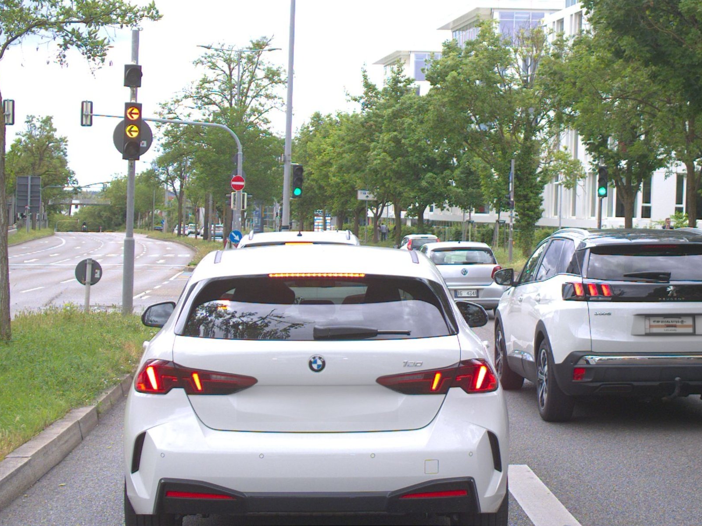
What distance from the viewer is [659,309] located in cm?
1102

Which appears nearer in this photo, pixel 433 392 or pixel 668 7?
pixel 433 392

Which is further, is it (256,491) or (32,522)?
(32,522)

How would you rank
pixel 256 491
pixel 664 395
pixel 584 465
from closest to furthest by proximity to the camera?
pixel 256 491
pixel 584 465
pixel 664 395

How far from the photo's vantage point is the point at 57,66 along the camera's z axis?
14.8 metres

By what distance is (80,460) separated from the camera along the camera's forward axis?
10.3m

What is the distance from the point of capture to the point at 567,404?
38.4 ft

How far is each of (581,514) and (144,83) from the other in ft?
49.7

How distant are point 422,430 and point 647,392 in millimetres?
4751

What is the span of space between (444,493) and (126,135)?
55.3 ft

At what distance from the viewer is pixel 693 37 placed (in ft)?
108

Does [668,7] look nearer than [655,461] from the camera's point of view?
No

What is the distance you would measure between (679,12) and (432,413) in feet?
94.1

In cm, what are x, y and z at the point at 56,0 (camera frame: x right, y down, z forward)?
(-289, -256, 1477)

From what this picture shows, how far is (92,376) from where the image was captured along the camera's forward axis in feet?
44.0

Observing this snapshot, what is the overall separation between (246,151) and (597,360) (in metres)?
54.5

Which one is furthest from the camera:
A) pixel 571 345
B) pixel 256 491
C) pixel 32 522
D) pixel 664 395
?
pixel 571 345

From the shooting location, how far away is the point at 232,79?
7963cm

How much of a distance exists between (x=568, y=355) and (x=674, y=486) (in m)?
2.66

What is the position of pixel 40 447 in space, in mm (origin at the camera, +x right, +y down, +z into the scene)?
(-2019, 1197, 9785)

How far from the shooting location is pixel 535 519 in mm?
8143

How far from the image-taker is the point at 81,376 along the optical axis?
43.3ft

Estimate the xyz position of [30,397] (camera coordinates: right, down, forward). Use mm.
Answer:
(-2470, 1033, 11566)
